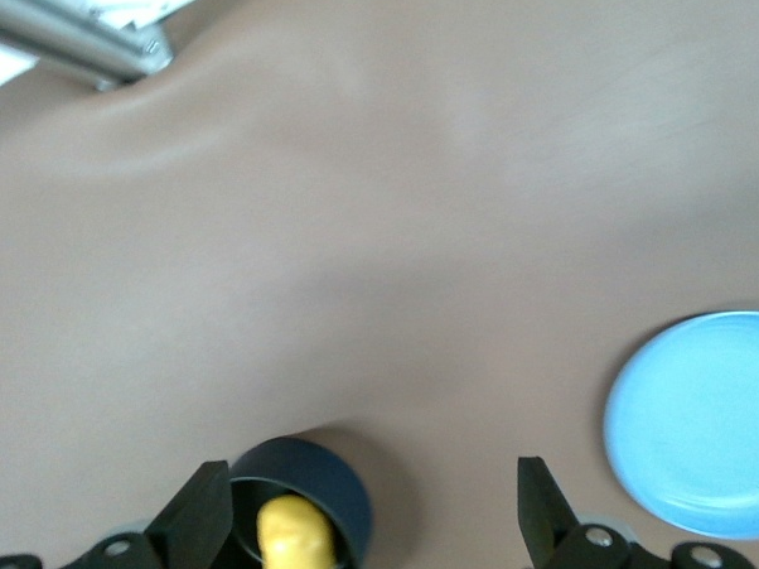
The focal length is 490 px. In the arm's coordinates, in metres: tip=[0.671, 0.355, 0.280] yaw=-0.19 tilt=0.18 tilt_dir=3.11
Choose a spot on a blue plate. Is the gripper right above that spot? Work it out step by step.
Blue plate: pixel (707, 406)
Spot straight below the gripper: (445, 309)
Offset right in the picture ≈ 0.223 m
Offset up in the picture ≈ -0.080 m
Picture right, in the arm's axes = (cos(yaw), sin(yaw)) = (cos(-0.19), sin(-0.19)) = (0.982, -0.189)
Picture up, in the arm's axes = (-sin(yaw), cos(yaw)) = (0.189, 0.982)
Move = offset right * picture right + offset up * picture up = 0.223 * (0.982, -0.189) + (-0.080) * (0.189, 0.982) = (0.204, -0.121) m
Goal = tip + move = (0.671, 0.355) + (0.204, -0.121) = (0.875, 0.234) m
Distance to move = sqrt(0.204^2 + (-0.121)^2) = 0.237 m
Lined up (within 0.02 m)? 0.237 >= 0.02, so no
